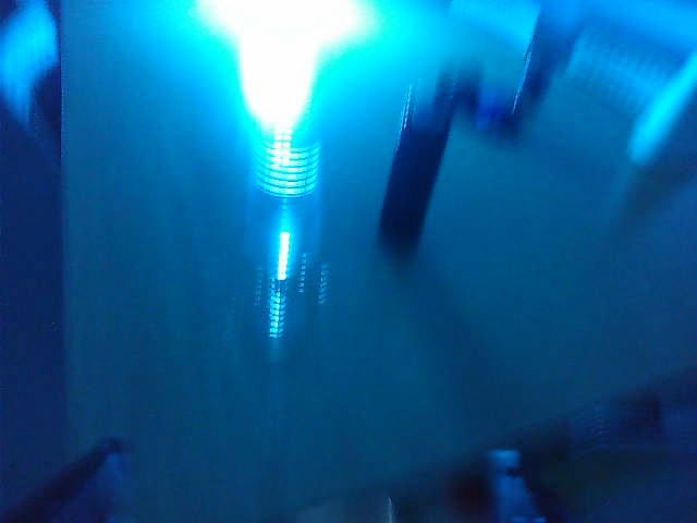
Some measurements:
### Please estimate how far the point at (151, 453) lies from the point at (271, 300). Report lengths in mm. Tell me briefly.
The segment joining the point at (151, 453) and the point at (271, 300) has a length of 220mm.

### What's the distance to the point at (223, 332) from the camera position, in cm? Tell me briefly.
The range from the camera to the point at (223, 332) is 56.0cm.

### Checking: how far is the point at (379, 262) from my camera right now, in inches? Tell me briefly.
The camera is separated from the point at (379, 262) by 27.1in.

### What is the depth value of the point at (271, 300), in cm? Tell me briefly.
The camera sees the point at (271, 300) at a depth of 60.9cm.

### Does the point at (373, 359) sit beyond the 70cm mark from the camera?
No

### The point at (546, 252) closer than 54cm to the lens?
No

